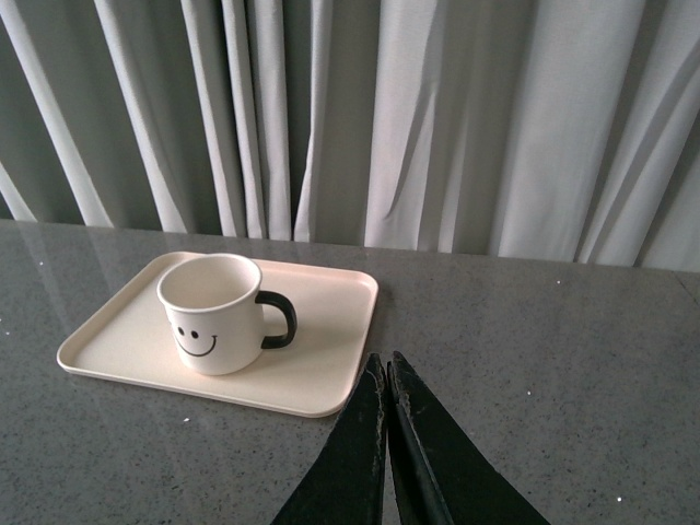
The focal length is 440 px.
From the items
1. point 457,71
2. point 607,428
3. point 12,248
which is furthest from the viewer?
point 12,248

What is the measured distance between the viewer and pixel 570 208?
1.757ft

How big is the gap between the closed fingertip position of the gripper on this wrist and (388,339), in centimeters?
37.2

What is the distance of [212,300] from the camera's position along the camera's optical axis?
1.505 ft

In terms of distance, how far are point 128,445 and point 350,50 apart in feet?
1.514

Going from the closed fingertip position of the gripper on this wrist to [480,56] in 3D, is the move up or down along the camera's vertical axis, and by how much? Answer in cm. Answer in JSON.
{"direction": "up", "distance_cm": 25.4}

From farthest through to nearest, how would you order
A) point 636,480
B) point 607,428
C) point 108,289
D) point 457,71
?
point 108,289, point 457,71, point 607,428, point 636,480

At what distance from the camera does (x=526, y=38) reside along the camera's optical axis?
470mm

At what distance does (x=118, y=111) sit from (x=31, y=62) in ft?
0.347

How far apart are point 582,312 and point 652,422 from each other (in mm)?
154

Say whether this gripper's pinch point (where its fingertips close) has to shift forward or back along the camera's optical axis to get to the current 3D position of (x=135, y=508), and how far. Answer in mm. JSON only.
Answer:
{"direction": "forward", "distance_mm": 213}

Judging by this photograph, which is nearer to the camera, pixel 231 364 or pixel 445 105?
pixel 231 364

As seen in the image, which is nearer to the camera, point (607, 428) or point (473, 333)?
point (607, 428)

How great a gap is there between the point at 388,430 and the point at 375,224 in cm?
52.8

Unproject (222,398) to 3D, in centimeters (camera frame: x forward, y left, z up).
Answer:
(38.4, 11.3, -11.6)

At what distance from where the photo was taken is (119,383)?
41.4cm

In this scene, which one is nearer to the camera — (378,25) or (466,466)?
(466,466)

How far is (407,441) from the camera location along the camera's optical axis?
2.99 inches

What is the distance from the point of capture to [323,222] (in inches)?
25.12

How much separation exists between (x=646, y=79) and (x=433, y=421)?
1.704 ft

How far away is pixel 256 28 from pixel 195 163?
0.222 m

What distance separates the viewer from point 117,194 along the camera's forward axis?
2.213ft

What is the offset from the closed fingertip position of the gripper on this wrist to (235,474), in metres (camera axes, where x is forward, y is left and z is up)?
(0.236, 0.097, -0.138)

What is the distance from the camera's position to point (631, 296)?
20.75 inches

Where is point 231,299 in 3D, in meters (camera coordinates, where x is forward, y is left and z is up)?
(0.460, 0.126, -0.033)

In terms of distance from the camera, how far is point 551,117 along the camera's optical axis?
0.482 metres

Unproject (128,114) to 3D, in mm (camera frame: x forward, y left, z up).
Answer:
(598, 307, 212)
